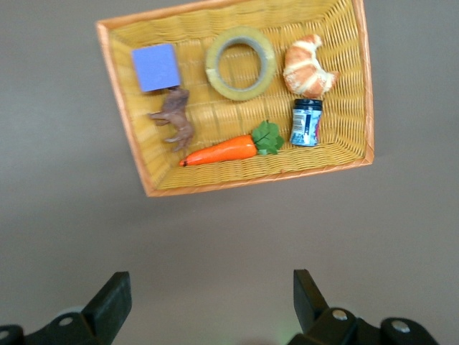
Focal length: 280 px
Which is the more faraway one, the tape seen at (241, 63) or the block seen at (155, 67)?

Probably the tape.

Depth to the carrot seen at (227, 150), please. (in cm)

49.0 cm.

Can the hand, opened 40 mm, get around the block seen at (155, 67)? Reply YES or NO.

NO

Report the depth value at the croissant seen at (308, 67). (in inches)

Somewhere near 17.3 in.

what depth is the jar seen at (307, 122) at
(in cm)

46.0 cm.

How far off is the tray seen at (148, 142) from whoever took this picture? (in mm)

475 mm or so.

